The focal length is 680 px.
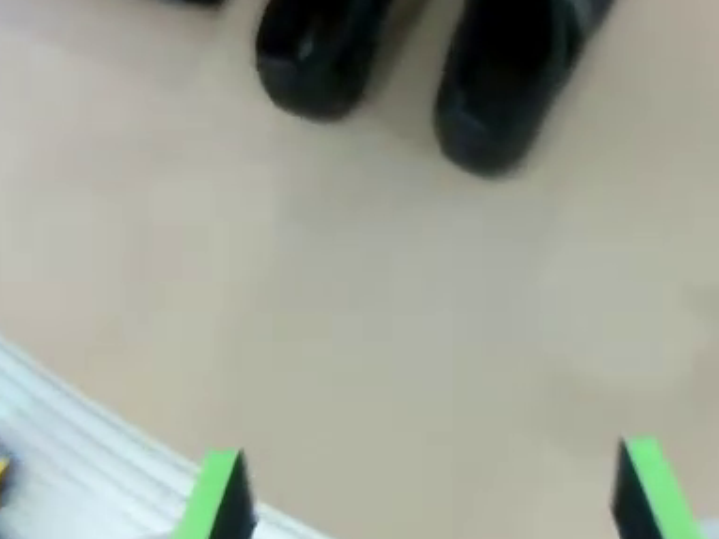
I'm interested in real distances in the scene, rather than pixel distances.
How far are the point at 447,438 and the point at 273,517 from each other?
0.270 m

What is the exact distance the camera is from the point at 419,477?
480 mm

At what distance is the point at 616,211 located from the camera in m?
0.445

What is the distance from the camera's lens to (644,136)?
0.440 meters

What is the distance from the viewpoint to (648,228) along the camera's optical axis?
0.438m

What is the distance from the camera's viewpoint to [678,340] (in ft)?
1.409

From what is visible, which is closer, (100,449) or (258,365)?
(258,365)

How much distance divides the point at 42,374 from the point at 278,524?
34.1 centimetres

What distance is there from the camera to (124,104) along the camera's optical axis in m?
0.563

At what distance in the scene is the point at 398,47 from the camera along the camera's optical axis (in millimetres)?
493

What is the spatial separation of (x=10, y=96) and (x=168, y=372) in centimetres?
32.6

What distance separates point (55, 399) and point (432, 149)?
0.547 m

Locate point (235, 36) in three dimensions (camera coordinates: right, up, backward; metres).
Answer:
(-0.104, 0.190, -0.534)

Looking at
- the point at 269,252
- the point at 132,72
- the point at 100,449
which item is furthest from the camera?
the point at 100,449

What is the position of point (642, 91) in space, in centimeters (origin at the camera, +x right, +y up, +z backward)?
(19.8, 12.7, -44.1)

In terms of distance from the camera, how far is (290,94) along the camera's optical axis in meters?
0.447

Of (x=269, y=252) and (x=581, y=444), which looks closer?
(x=581, y=444)

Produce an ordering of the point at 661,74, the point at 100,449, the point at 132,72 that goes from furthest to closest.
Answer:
1. the point at 100,449
2. the point at 132,72
3. the point at 661,74

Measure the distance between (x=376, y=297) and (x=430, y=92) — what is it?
0.507 feet

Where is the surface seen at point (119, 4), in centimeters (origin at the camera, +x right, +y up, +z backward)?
(-22.6, 24.1, -57.2)

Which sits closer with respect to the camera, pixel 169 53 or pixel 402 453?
pixel 402 453

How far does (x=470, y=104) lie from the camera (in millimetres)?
396

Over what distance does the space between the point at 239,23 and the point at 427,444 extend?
36.4 cm
